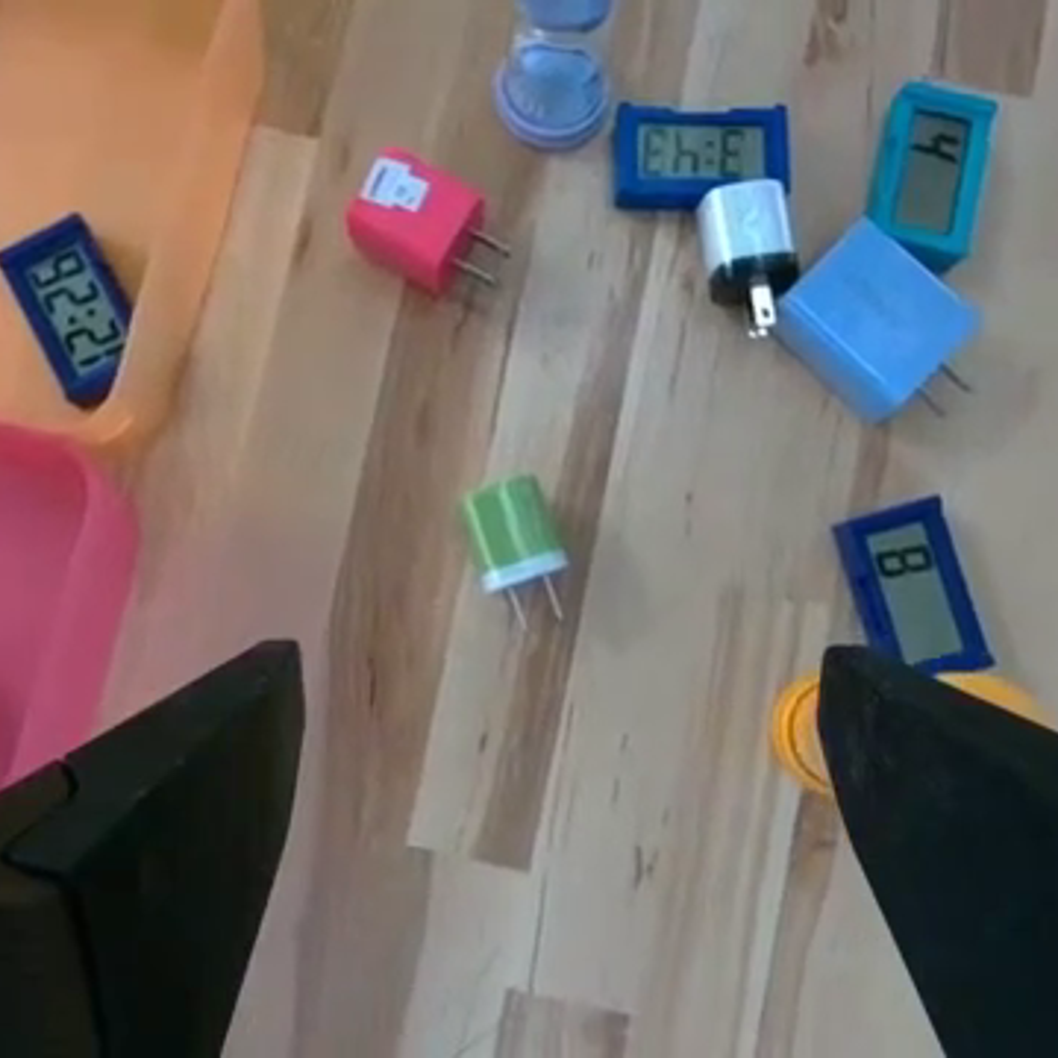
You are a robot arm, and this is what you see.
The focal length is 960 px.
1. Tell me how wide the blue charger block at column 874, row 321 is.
About 55 mm
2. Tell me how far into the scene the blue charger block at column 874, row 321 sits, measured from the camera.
About 326 mm
